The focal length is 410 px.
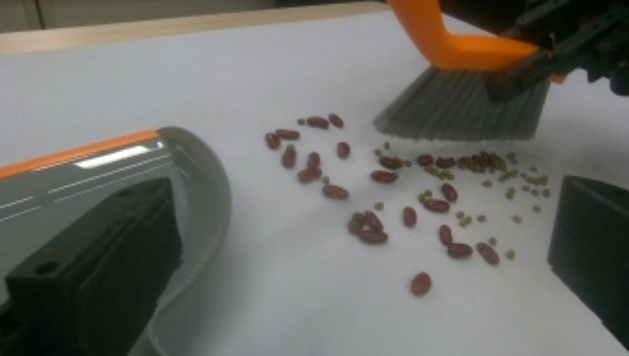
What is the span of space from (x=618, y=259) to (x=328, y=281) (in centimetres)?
13.7

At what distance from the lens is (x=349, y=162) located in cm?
27.9

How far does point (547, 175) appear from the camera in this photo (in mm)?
306

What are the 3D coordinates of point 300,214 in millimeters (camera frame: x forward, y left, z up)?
(231, 8, -20)

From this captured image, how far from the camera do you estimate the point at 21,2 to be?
1.181m

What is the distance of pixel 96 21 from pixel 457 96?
56.14 inches

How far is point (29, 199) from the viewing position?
0.674 ft

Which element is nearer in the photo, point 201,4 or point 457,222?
point 457,222

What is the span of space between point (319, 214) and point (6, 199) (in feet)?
0.516

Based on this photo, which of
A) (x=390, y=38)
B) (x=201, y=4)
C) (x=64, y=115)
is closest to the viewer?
(x=64, y=115)

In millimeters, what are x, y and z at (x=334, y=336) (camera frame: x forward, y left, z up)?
(175, -9, -68)

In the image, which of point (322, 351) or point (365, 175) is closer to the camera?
point (322, 351)

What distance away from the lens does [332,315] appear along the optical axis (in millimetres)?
183

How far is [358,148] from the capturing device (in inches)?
11.53

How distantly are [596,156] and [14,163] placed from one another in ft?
1.398

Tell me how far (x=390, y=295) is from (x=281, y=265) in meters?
0.055

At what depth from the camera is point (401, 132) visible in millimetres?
283

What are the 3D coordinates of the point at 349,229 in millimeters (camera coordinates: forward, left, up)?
(227, -19, -29)

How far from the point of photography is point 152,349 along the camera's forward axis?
0.155 metres

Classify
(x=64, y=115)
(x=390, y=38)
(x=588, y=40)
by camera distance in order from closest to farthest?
(x=588, y=40), (x=64, y=115), (x=390, y=38)

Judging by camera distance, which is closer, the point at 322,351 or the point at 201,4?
the point at 322,351

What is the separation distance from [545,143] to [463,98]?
0.126 m

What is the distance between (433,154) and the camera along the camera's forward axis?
0.992ft
